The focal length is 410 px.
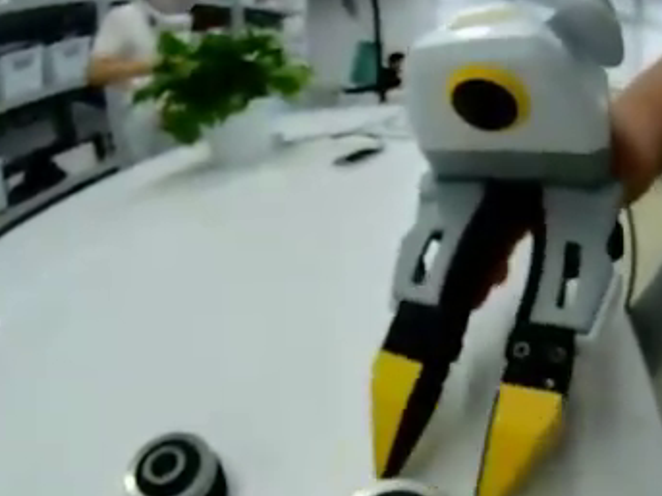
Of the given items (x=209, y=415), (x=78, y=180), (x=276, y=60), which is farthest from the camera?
(x=78, y=180)

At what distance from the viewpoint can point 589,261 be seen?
0.406ft

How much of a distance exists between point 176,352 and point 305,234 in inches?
7.30

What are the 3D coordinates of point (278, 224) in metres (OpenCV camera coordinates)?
(-0.056, -0.026, 0.436)

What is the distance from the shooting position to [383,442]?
0.139 meters

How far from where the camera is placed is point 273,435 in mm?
173

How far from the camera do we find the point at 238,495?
0.144m

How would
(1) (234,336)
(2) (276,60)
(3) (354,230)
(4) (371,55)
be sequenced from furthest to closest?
1. (4) (371,55)
2. (2) (276,60)
3. (3) (354,230)
4. (1) (234,336)

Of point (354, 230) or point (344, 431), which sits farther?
point (354, 230)

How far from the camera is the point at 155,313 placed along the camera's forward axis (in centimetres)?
29.8

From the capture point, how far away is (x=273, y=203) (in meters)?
0.511

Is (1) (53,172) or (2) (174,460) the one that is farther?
(1) (53,172)

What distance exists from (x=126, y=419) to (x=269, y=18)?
14.450ft

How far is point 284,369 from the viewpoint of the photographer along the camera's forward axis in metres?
0.216

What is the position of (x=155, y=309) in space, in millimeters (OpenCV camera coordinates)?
(-141, 43, 304)

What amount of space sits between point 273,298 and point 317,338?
0.064 m

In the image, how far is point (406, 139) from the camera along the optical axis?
0.848m

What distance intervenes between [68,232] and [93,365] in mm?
500

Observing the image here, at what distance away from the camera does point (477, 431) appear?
157mm

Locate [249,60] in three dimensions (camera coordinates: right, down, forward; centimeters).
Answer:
(-16.1, -36.1, 71.8)

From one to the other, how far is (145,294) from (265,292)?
11.8 cm

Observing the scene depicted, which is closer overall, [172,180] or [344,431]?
[344,431]

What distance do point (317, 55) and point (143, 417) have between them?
528.6 cm
